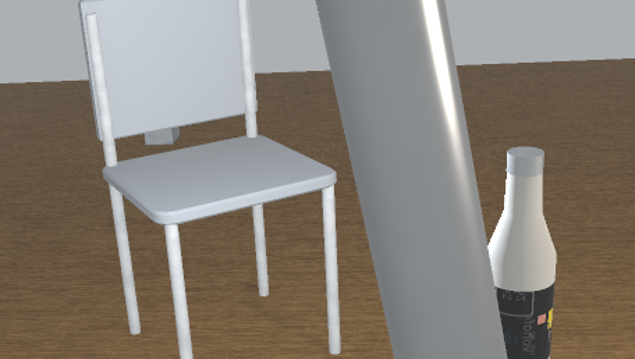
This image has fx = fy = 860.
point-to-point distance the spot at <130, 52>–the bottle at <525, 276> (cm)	148
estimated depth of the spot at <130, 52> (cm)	203
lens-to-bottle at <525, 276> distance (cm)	74
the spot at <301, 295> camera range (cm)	239
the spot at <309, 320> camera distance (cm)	225
